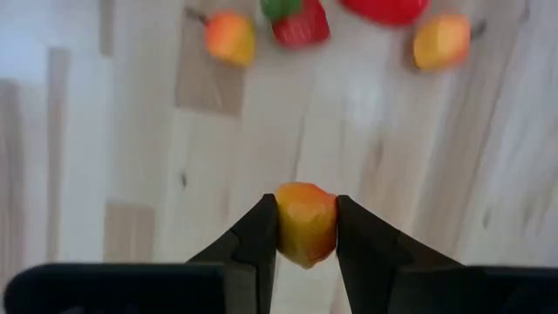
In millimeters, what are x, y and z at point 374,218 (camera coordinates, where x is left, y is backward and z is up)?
(-28, -83, -18)

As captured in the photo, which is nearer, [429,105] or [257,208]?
[257,208]

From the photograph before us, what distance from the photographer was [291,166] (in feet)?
0.64

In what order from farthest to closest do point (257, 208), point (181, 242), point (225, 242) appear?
point (181, 242)
point (257, 208)
point (225, 242)

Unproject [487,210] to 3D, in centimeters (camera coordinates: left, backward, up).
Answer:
(-14.6, -19.6, -3.7)

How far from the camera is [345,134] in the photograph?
0.19m

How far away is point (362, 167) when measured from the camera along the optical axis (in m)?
0.20

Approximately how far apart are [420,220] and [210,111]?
0.17 meters

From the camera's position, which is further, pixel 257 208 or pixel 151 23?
pixel 151 23

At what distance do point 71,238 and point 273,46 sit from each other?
20.5cm

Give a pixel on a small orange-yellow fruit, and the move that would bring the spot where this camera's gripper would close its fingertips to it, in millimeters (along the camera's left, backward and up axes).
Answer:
(304, 221), offset (2, 18, -2)

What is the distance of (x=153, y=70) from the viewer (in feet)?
0.62

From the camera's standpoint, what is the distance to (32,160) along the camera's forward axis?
0.663ft

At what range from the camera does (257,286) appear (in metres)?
0.06

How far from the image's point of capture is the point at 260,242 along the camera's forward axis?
67 millimetres

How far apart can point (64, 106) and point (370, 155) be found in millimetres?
214

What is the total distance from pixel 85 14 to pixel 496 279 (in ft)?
0.78

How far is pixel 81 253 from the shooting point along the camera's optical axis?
0.703 feet
